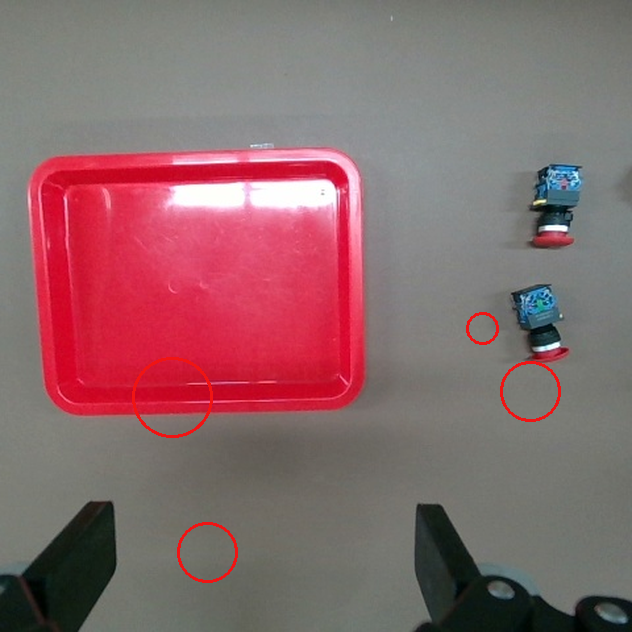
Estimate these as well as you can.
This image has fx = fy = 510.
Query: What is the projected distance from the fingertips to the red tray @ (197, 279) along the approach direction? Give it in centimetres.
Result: 38.5 cm more.
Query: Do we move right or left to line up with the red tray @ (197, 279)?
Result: From what I can see, left.
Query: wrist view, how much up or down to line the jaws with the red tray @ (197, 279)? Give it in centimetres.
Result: About 7.3 cm up.
